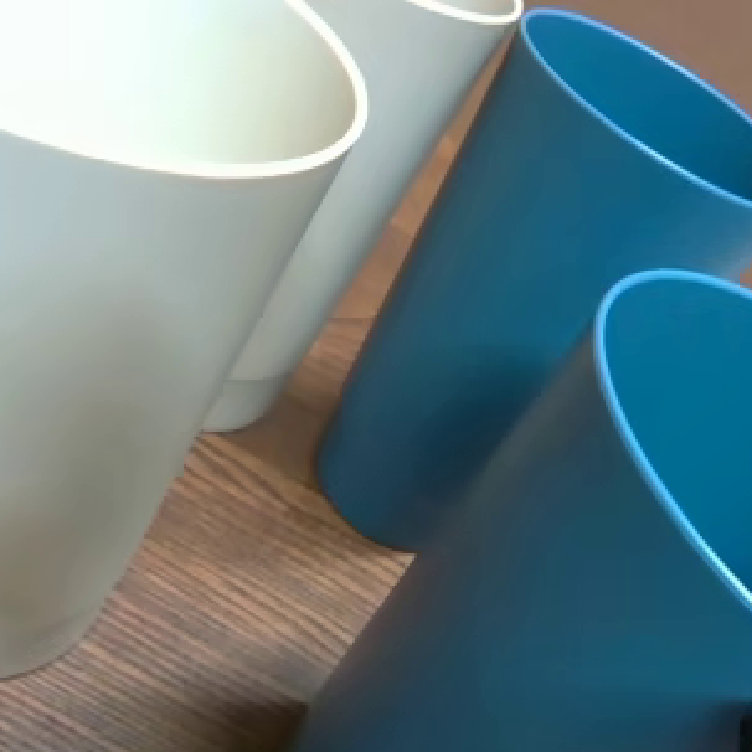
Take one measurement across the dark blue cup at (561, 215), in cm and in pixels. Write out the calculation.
Real size ~ 17.3 cm
Endpoints: (320, 457), (698, 79)
Size in pixels = sqrt((698 - 320)**2 + (457 - 79)**2) = 535 px
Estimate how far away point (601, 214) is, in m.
0.196
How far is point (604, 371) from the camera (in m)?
0.110
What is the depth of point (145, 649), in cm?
23.6
